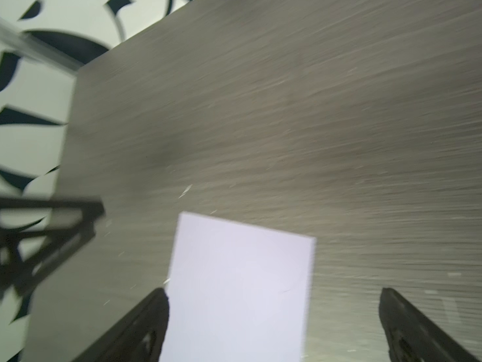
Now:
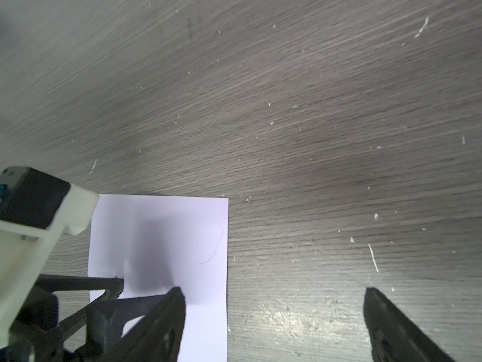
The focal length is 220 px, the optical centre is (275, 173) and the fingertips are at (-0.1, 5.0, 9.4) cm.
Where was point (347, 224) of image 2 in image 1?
[426, 277]
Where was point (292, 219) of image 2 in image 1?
[374, 265]
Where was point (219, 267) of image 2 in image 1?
[299, 297]
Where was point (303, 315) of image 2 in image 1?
[380, 352]
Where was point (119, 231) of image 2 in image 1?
[204, 249]
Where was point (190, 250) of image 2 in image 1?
[273, 277]
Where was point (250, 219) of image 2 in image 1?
[333, 258]
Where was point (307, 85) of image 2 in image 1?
[393, 158]
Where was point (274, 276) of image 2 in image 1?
[352, 312]
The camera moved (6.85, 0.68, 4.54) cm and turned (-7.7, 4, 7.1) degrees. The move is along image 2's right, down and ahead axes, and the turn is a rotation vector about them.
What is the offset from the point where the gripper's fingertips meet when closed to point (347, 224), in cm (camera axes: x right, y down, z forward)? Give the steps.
Match in image 1: (426, 277)
Lens distortion: small
With the camera's turn undone = (426, 277) rotated by (7.7, -4, -7.1) degrees = (407, 223)
Parallax in x = 407 − 347 = 60 px
Pixels from centre = 407 − 275 = 132 px
Depth = (focal length × move right − pixels from centre × move ahead) / parallax = (220 × 6.85 − 132 × 4.54) / 60 = (1507 − 599.28) / 60 = 907.72 / 60 = 15.1 cm
Right of the camera ≈ 5.0 cm
Down from the camera ≈ 3.3 cm
From the fingertips = (right, down, depth) − fingertips = (5.0, 3.3, 15.1) − (-0.1, 5.0, 9.4) = (5.1, -1.7, 5.7) cm
Would the fingertips close on that exact spot? no
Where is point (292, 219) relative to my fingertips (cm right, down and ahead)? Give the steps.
Match in image 1: (374, 265)
Lens distortion: small
With the camera's turn undone = (374, 265) rotated by (7.7, -4, -7.1) degrees = (361, 219)
Parallax in x = 361 − 292 = 69 px
Pixels from centre = 361 − 275 = 86 px
Depth = (focal length × move right − pixels from centre × move ahead) / parallax = (220 × 6.85 − 86 × 4.54) / 69 = (1507 − 390.44) / 69 = 1116.56 / 69 = 16.2 cm
Right of the camera ≈ 1.3 cm
Down from the camera ≈ 3.2 cm
From the fingertips = (right, down, depth) − fingertips = (1.3, 3.2, 16.2) − (-0.1, 5.0, 9.4) = (1.4, -1.8, 6.8) cm
Would the fingertips close on that exact spot? no
